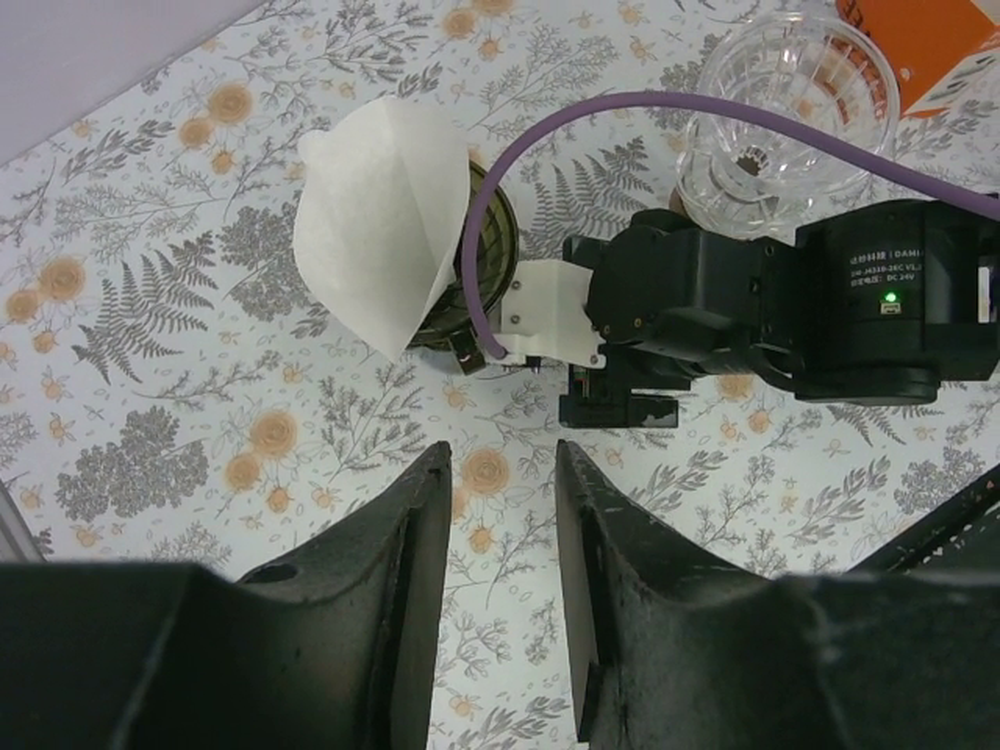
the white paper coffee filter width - 81 mm
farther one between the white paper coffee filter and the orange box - The orange box
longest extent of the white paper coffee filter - 118 mm
